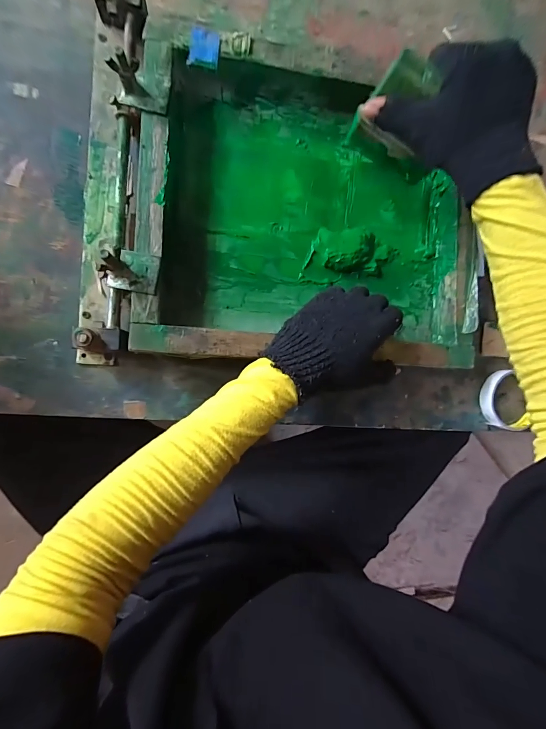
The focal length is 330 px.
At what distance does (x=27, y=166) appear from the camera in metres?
0.368

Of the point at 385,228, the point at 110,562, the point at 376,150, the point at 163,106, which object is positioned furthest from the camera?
the point at 385,228

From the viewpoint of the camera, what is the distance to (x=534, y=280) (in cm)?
27.3

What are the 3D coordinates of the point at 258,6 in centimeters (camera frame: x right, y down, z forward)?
(-1.9, -44.6, 41.2)

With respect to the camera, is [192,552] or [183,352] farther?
[192,552]

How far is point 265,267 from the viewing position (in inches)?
15.62

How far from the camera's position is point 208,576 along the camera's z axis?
38.7 centimetres

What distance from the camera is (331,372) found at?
0.323 metres

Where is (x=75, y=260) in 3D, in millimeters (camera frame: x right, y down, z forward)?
(-223, -118, 373)

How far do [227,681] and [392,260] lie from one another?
439 millimetres

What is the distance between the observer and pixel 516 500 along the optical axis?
0.258m

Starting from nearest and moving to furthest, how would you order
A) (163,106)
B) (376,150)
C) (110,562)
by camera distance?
(110,562) < (163,106) < (376,150)

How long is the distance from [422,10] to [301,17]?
179 mm

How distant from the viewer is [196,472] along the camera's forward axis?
274 millimetres

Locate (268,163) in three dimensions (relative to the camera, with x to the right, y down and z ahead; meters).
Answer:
(-0.006, -0.245, 0.402)

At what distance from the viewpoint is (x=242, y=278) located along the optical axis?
15.40 inches

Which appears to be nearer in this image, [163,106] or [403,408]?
[163,106]

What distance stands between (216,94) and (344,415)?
42.0 cm

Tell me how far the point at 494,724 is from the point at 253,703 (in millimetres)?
128

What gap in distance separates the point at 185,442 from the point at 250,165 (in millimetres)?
332

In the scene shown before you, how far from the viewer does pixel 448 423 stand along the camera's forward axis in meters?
0.444

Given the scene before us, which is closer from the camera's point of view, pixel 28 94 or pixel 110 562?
pixel 110 562

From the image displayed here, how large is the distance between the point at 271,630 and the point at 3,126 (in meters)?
0.564
